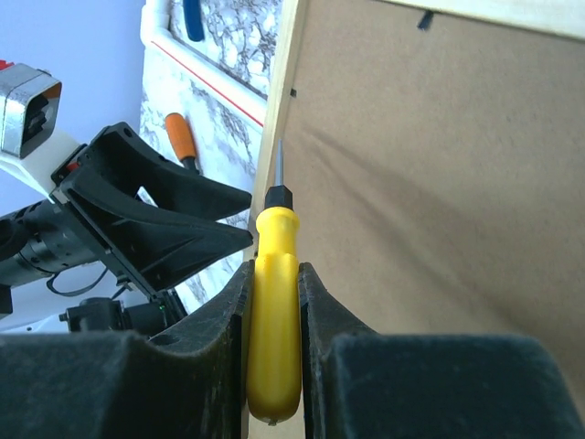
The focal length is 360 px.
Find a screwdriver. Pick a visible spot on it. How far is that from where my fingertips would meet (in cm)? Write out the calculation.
Where the fingertips would meet: at (281, 269), depth ≈ 14.9 cm
Screwdriver: at (181, 139), depth ≈ 43.4 cm
Forward = object depth - fingertip depth = 43.4 - 14.9 = 28.5 cm
Right of the fingertips ≈ -13.3 cm
Down from the fingertips ≈ -12.0 cm
Distance = √(forward² + right² + down²) = √(28.5² + (-13.3)² + (-12.0)²) = 33.7 cm
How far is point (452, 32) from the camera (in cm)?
13.8
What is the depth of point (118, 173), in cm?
27.0
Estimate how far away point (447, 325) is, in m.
0.16
